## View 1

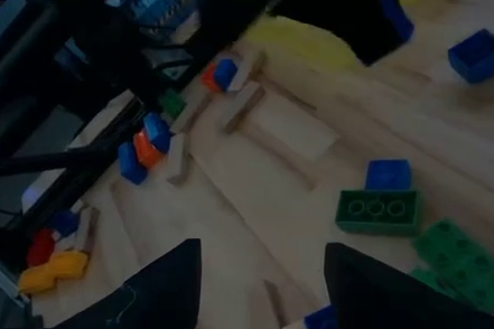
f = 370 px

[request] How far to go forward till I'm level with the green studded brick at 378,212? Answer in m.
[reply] Approximately 0.182 meters.
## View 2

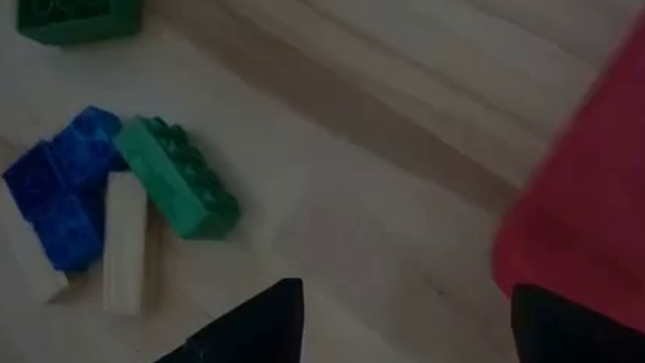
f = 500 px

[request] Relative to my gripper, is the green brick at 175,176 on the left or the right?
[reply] Left.
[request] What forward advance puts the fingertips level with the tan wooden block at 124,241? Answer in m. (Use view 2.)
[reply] Approximately 0.141 meters.
